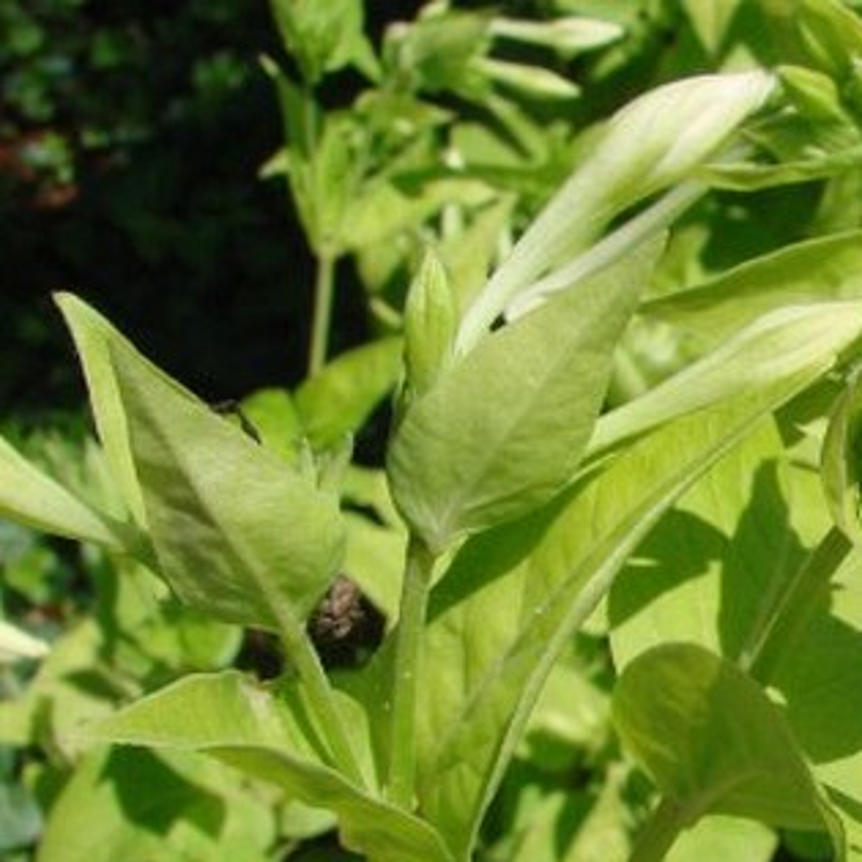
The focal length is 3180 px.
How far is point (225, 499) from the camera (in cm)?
22.3
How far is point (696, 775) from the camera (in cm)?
24.6
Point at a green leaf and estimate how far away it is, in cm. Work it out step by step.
Position in the image: (545, 606)
Opposite edges: (420, 792), (753, 398)
Apparent span = sqrt((753 - 420)^2 + (792 - 398)^2) = 516 px
True span: about 4.0 cm
Depth = focal length * true span / apparent span = 3180 * 4.0 / 516 = 24.7 cm
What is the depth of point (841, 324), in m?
0.243
